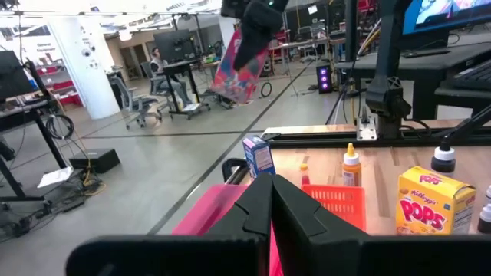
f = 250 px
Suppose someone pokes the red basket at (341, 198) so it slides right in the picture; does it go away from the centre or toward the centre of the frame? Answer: Away from the centre
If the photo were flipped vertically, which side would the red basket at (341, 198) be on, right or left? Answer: Right
